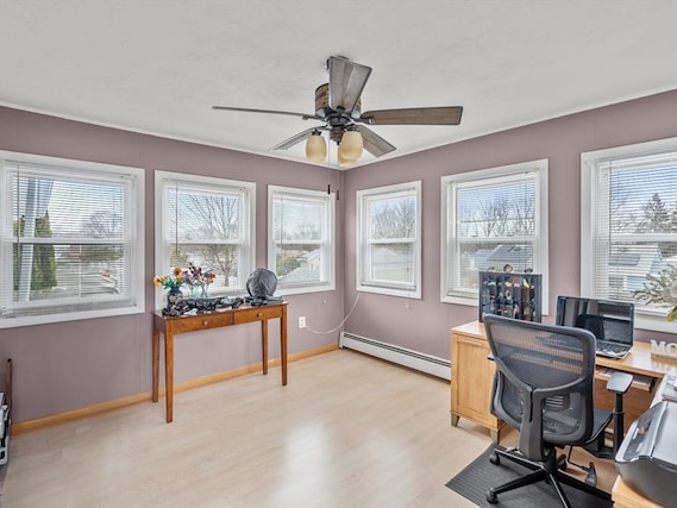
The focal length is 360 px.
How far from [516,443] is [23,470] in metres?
3.23

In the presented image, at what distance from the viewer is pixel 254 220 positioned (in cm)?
392

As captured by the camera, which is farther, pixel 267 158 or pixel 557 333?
pixel 267 158

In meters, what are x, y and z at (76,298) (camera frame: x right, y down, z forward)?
(-2.13, 0.36, 3.01)

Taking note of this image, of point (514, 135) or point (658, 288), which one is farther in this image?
point (514, 135)

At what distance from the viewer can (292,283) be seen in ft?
14.1

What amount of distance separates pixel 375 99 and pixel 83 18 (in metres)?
1.65

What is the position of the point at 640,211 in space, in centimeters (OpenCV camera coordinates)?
(211, -30, 245)

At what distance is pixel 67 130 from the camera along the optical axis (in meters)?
2.91

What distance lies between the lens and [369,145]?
2465mm

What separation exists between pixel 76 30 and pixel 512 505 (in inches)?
129

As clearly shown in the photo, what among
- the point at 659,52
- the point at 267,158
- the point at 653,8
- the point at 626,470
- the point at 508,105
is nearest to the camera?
the point at 626,470

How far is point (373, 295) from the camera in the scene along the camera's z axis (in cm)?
441

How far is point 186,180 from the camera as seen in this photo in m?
3.50

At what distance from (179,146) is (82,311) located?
1657mm

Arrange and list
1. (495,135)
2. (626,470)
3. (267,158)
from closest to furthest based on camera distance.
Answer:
(626,470) < (495,135) < (267,158)

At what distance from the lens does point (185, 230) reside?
3.53 m

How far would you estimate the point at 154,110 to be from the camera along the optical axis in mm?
2778

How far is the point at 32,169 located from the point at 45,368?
1.52 metres

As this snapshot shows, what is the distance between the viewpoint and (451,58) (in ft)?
6.56

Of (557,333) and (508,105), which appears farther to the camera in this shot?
(508,105)

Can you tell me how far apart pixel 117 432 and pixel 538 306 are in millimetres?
3271

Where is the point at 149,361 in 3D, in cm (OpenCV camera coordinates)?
(-170, 96, 330)
